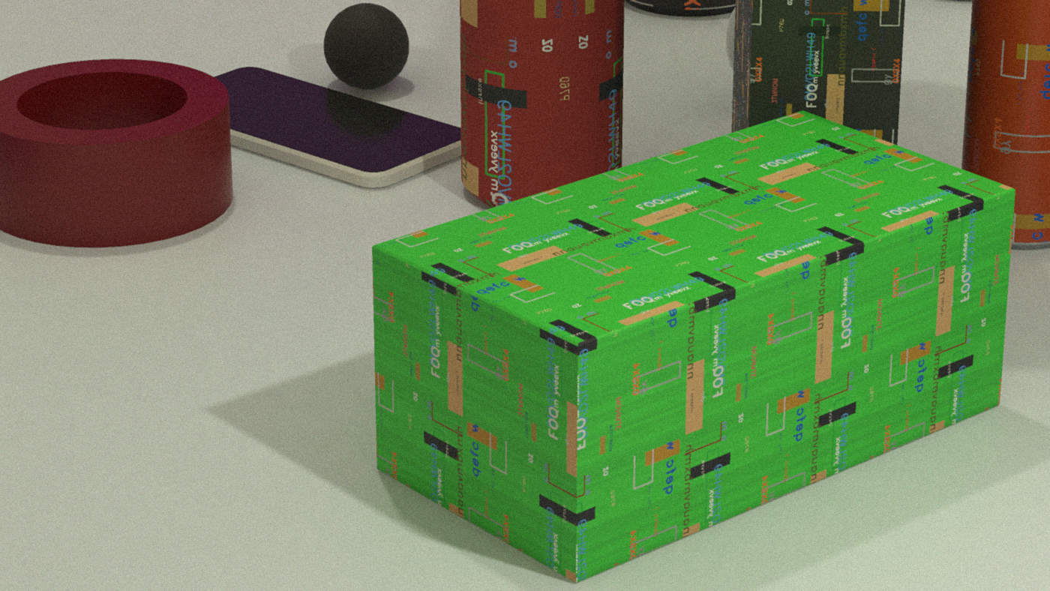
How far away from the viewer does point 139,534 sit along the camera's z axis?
3.406 ft

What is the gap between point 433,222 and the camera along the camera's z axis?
51.39 inches

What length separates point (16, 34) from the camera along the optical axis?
5.065ft

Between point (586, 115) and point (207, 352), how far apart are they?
21.9cm

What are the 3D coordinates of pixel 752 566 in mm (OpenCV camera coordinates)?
(79, 94, 1017)

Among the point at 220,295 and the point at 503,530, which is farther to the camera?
the point at 220,295

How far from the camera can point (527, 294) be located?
1.006m

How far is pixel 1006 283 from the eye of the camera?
1.112 metres

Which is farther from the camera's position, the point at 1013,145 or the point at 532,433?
the point at 1013,145

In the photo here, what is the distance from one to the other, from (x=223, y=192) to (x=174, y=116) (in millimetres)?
43

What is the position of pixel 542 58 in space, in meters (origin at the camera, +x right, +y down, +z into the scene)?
(0.008, -0.103, 1.277)

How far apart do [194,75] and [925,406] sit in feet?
1.346

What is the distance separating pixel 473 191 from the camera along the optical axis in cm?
132.0

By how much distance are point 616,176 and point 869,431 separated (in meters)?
0.135

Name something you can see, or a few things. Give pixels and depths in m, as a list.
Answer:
- ball (366, 46): 1.440 m
- box (687, 337): 1.003 m

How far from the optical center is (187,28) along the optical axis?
1554 mm

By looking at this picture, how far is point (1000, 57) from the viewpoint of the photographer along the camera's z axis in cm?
124.3

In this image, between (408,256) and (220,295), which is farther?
(220,295)
